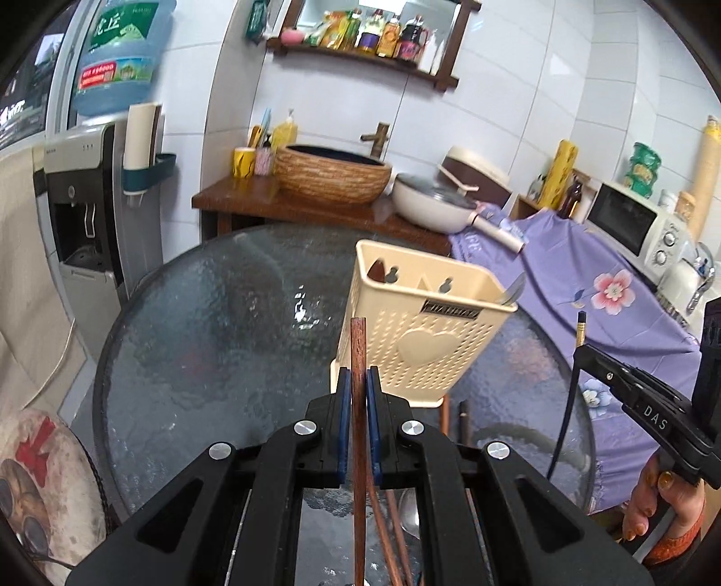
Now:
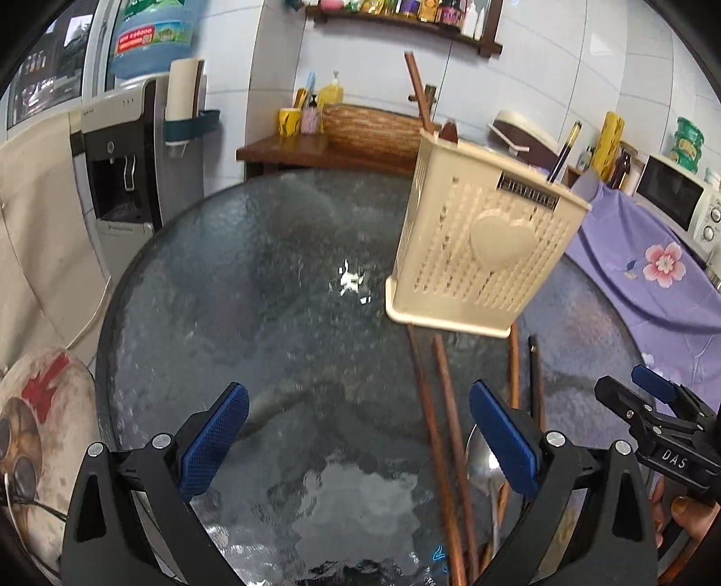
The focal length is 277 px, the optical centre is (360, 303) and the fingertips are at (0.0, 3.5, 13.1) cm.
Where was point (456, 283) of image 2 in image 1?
[389, 376]
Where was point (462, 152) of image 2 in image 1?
[388, 289]
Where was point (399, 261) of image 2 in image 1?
[341, 354]
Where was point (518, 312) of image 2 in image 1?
[448, 388]
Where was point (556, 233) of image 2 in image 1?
[479, 334]
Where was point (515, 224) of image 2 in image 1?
[438, 334]
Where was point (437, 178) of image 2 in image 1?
[367, 308]
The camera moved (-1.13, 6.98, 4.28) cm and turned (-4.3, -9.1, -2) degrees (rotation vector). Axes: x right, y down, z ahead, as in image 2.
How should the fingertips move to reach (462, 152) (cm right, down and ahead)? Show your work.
Same point in image 1: (388, 289)
Lens distortion: too large to triangulate
Depth by eye ≈ 14.3 cm
Right of the camera ≈ 6.3 cm
Down from the camera ≈ -9.2 cm
From the fingertips = (right, down, depth) − fingertips = (6.3, -9.2, 14.3) − (0.0, 3.5, 13.1) = (6.3, -12.7, 1.2) cm
Would closing now pinch that exact spot? no
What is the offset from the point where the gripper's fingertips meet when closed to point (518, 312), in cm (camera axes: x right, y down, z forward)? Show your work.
Same point in image 1: (448, 388)
Lens distortion: too large to triangulate
Depth by eye ≈ 23.3 cm
Right of the camera ≈ 15.1 cm
Down from the camera ≈ 0.9 cm
From the fingertips = (right, down, depth) − fingertips = (15.1, 0.9, 23.3) − (0.0, 3.5, 13.1) = (15.1, -2.6, 10.2) cm
Would closing now pinch that exact spot? no
